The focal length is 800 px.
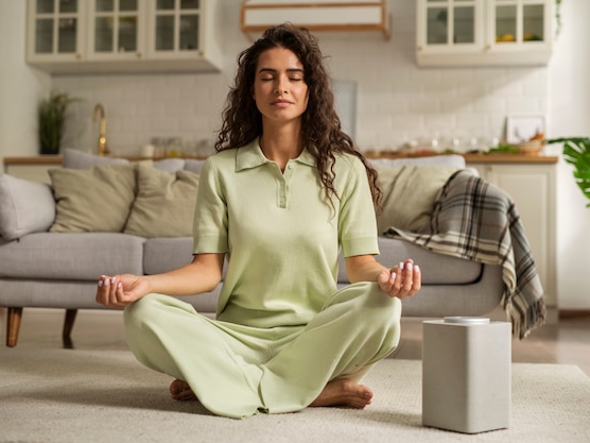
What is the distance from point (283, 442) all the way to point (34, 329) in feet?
9.36

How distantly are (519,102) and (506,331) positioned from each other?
13.2ft

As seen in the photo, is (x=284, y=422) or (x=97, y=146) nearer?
(x=284, y=422)

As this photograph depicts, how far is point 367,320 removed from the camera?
1.66m

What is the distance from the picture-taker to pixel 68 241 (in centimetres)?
315

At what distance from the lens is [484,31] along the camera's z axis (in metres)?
5.05

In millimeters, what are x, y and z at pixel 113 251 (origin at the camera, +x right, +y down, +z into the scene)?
(-718, 117, 3140)

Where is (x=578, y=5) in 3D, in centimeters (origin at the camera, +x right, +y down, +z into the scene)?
(188, -143, 529)

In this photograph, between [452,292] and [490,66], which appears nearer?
[452,292]

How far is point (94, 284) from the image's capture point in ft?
10.2

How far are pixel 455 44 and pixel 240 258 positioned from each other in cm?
366

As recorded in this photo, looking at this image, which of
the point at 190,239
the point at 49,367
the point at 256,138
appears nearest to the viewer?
the point at 256,138

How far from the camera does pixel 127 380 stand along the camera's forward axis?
88.5 inches

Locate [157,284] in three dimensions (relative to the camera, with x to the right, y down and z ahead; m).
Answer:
(-0.30, 0.14, 1.72)

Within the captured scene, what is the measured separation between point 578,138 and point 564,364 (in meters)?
1.48

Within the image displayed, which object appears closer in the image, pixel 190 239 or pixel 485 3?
pixel 190 239

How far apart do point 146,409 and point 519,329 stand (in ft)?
4.98

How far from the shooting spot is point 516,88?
538 cm

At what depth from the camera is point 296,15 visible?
5359 mm

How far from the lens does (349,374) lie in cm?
181

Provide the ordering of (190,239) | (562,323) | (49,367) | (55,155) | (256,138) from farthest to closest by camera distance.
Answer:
(55,155) → (562,323) → (190,239) → (49,367) → (256,138)

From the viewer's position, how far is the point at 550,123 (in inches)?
209

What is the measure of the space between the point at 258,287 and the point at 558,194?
3.86 m
